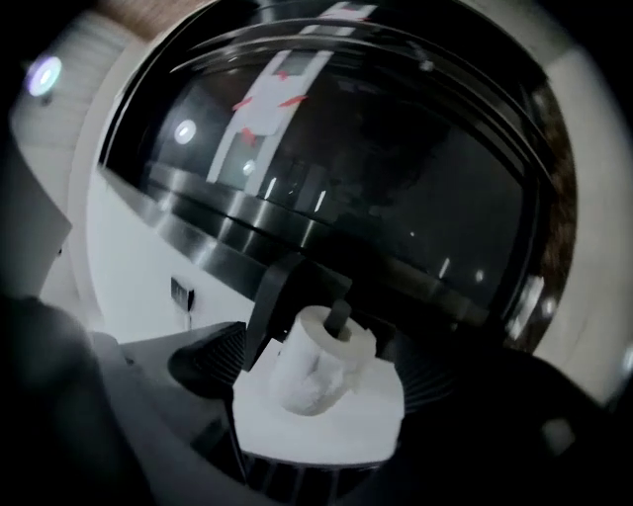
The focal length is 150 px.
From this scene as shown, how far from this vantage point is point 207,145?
45.0 cm

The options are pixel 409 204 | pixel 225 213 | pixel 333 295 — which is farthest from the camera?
pixel 225 213

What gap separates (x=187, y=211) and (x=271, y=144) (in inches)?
16.42

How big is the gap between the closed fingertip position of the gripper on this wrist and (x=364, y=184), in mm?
412

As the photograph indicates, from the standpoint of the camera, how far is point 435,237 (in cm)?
38.3

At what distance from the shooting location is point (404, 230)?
0.398 m

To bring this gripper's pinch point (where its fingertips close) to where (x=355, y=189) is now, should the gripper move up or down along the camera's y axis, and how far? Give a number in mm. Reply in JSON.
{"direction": "up", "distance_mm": 234}

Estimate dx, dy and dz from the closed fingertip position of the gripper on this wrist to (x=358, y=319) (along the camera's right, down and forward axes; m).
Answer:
(0.069, 0.051, 0.105)

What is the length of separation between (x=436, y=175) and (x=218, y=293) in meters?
0.693

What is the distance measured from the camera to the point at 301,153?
1.367ft

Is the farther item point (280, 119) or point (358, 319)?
point (280, 119)

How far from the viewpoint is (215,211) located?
0.466 metres

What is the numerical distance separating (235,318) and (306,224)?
1.015 ft

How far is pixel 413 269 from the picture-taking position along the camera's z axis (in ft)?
1.301

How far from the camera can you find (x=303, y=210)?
43.6cm

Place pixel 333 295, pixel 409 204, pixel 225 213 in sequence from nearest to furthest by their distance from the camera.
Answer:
pixel 333 295 < pixel 409 204 < pixel 225 213

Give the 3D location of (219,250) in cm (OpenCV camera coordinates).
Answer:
(-17.9, -0.2, 24.3)

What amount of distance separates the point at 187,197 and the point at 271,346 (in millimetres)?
641

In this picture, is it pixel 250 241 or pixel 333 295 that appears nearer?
pixel 333 295

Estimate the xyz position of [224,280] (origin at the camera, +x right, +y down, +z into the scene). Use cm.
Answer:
(-17.5, 5.4, 25.0)

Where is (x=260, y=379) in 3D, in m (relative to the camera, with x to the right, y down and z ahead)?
(-0.162, 0.363, 0.329)

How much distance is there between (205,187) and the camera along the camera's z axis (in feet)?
1.521

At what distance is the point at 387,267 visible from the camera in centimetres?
40.8

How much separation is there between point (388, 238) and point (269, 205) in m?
0.369

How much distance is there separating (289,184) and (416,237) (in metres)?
0.417

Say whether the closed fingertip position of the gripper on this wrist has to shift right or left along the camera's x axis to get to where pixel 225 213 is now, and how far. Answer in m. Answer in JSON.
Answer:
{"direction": "left", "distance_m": 0.314}
